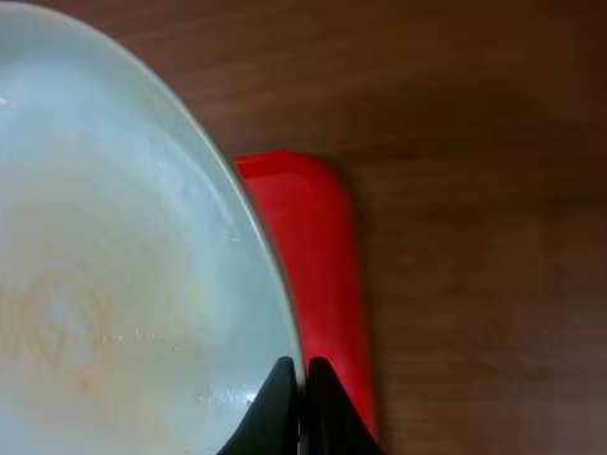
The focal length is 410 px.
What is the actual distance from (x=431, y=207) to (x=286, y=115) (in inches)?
4.92

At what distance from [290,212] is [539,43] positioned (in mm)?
203

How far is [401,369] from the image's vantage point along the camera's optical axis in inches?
11.53

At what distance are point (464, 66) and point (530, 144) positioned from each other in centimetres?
6.9

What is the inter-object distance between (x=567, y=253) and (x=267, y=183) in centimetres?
21.0

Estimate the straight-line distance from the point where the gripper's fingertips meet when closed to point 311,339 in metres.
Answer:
0.215

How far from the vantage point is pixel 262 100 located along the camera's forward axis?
1.014 ft

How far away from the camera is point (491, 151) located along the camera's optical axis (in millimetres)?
277

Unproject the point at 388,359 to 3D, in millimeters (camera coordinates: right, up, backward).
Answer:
(61, -95, -294)

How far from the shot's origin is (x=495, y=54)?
0.901ft

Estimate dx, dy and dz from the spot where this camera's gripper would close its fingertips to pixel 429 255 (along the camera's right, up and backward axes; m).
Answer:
(0.088, 0.015, -0.192)

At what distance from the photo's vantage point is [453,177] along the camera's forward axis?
0.282 meters

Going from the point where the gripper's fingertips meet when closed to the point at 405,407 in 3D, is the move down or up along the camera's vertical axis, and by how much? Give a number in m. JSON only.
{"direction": "down", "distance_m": 0.094}

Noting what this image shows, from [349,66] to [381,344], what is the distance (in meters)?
0.202

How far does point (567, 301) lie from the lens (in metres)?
0.270

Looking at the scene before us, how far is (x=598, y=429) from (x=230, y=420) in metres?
0.285

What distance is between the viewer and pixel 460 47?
0.915 feet

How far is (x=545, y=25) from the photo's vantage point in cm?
26.8

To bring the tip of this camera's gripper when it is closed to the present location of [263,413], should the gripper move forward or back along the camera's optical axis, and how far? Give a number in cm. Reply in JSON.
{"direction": "back", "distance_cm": 2.9}

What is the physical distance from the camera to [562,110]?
0.267 m

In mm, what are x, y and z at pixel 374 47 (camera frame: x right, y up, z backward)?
(51, 128, -291)

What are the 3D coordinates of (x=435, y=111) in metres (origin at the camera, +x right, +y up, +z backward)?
(0.092, 0.080, -0.283)
